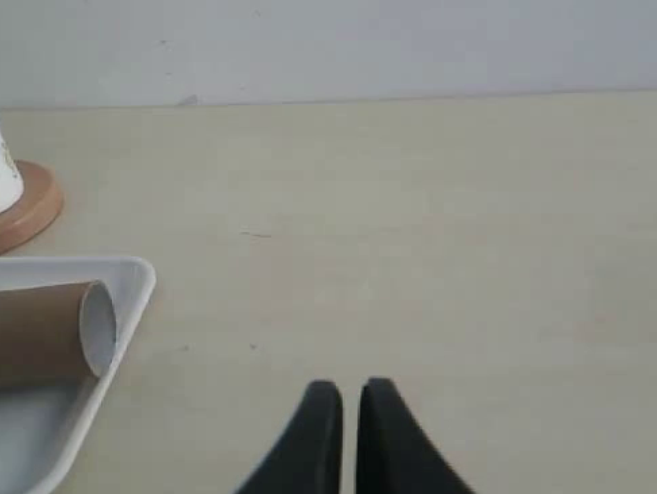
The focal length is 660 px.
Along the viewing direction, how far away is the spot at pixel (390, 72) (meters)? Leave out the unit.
0.646
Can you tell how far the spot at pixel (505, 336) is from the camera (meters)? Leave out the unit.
0.366
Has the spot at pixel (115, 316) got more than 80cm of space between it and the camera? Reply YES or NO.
NO
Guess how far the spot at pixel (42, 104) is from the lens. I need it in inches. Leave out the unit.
27.9
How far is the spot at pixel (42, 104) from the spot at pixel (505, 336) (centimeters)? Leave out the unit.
55.8
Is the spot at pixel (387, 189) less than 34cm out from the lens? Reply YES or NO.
NO
